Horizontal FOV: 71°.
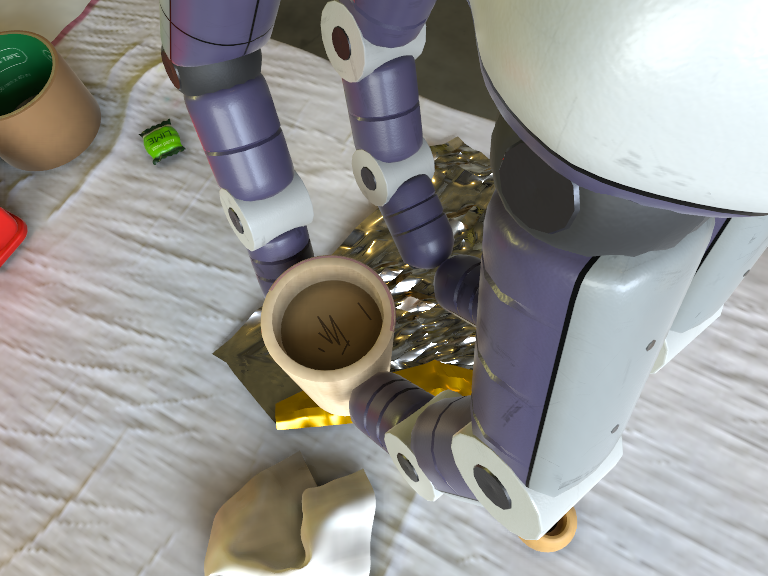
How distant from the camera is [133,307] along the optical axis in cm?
36.8

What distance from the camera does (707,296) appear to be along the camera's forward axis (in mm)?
126

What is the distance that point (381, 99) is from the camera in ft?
0.655

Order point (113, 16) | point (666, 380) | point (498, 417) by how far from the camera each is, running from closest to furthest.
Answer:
1. point (498, 417)
2. point (666, 380)
3. point (113, 16)

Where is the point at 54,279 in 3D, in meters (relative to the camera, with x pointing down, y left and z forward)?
(-0.006, 0.232, 0.379)

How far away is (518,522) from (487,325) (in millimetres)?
56

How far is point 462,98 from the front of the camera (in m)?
1.350

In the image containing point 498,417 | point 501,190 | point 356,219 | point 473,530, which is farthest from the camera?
point 356,219

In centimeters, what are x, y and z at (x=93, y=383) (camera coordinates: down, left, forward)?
(6.2, 18.9, 34.9)

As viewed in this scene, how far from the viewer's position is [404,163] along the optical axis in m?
0.220

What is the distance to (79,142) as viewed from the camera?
0.409m

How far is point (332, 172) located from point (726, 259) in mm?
315

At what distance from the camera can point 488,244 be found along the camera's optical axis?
8.0cm

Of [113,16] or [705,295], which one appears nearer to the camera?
[705,295]

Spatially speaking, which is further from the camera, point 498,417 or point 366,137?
point 366,137

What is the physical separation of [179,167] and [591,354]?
39.3 cm

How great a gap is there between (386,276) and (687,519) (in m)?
0.227

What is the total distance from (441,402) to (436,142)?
0.284 metres

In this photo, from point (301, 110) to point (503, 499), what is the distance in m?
0.368

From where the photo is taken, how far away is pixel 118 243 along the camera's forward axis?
1.268ft

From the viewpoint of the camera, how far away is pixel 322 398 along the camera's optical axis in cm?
22.0

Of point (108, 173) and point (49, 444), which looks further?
point (108, 173)

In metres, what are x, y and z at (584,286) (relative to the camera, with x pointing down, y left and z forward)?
(0.000, -0.026, 0.069)
